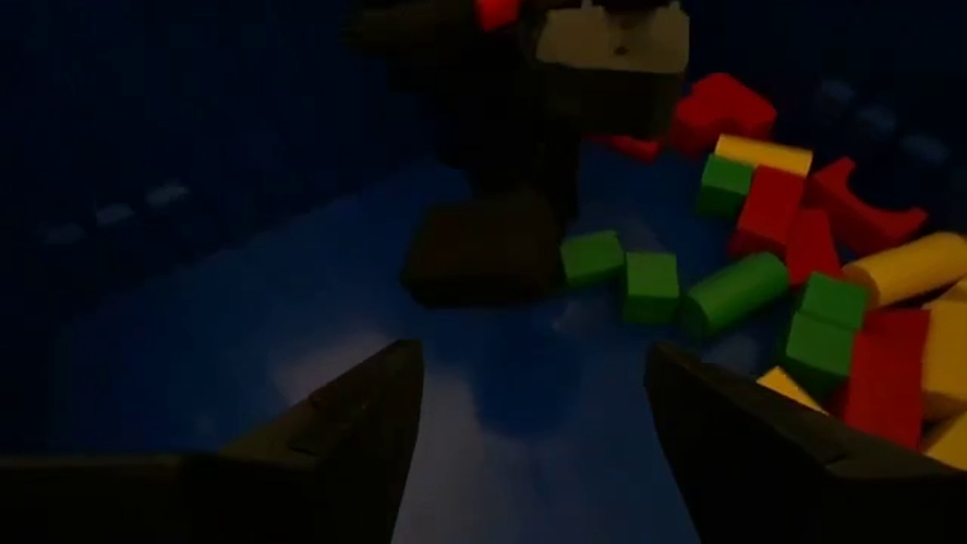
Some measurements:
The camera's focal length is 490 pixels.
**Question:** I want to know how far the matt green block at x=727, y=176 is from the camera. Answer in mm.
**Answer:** 323

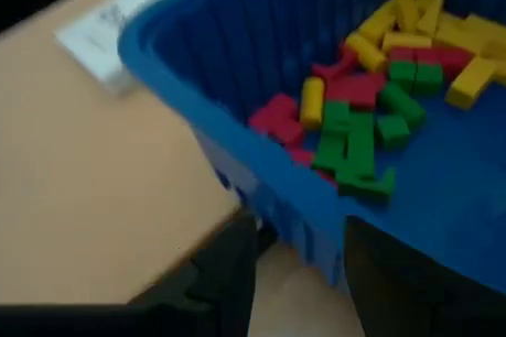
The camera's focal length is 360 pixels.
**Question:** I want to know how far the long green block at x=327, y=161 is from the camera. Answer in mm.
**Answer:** 404

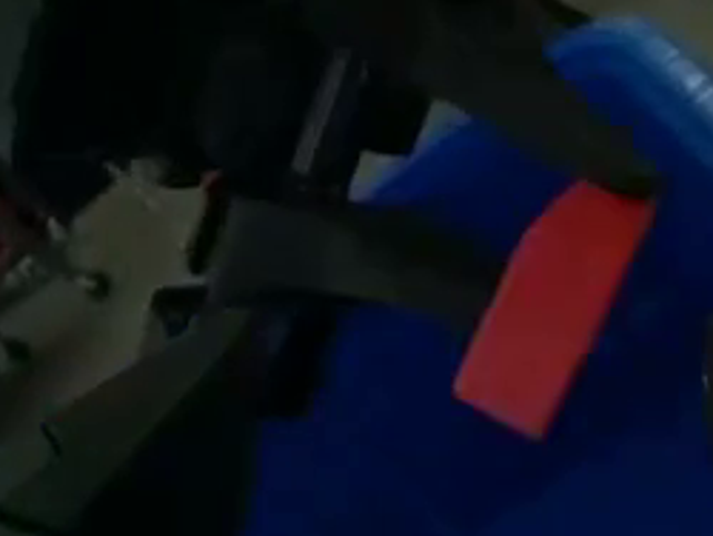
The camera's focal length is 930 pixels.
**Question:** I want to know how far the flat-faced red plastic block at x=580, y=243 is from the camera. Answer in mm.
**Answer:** 171

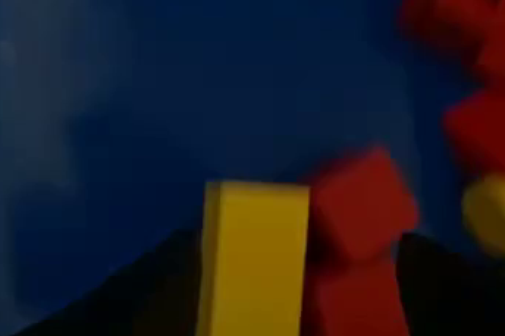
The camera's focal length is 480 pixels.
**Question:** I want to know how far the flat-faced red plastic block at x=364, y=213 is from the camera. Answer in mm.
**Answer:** 144

